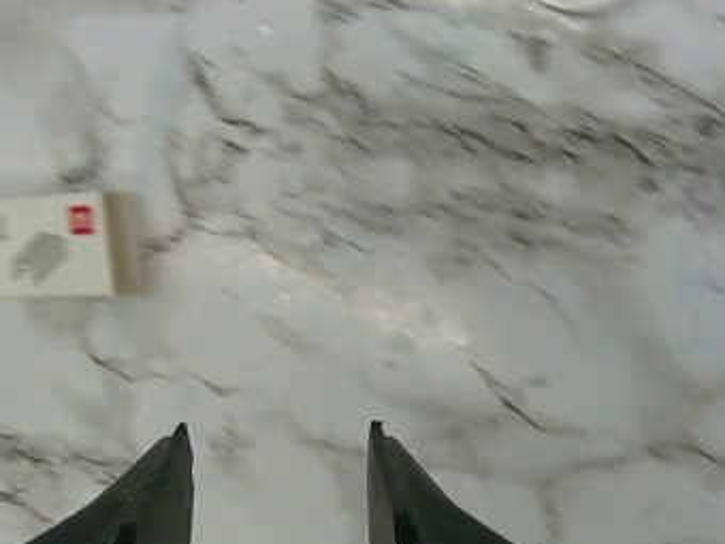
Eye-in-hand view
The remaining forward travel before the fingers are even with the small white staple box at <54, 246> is 0.100 m.
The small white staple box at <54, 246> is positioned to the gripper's left.
